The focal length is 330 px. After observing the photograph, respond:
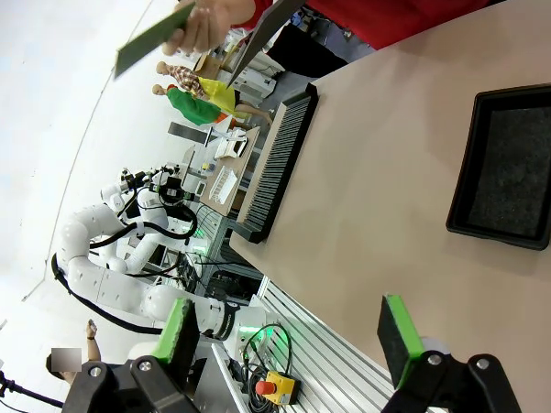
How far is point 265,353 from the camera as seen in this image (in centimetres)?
97.1

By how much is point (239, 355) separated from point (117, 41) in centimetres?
498.4

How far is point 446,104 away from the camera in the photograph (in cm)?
45.0

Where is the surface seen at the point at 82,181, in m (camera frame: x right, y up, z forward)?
(-2.917, 0.380, 4.383)

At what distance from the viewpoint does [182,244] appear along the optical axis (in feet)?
6.82

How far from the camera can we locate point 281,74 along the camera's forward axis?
15.733 feet

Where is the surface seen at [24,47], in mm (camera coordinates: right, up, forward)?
(-3835, 2447, 3547)

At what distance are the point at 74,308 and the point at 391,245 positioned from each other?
16.501 ft

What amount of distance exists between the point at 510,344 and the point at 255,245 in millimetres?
764

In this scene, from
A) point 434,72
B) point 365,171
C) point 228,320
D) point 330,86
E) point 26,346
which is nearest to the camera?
point 434,72

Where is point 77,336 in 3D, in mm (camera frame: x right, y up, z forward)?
(-2599, -1697, 3544)

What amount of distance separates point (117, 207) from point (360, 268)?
175.3 centimetres

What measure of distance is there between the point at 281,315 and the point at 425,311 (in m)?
0.67

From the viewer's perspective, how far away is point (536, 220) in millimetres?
261

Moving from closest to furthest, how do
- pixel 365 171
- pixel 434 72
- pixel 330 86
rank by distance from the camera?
1. pixel 434 72
2. pixel 365 171
3. pixel 330 86

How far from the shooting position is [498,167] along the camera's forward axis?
32.7cm

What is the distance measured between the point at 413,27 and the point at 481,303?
0.58m

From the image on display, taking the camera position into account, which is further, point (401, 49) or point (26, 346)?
point (26, 346)

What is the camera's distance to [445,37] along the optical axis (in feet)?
1.60

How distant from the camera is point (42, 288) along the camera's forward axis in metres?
4.09

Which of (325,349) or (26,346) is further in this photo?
(26,346)

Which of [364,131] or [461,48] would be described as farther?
[364,131]

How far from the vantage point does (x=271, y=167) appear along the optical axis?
1.00 meters
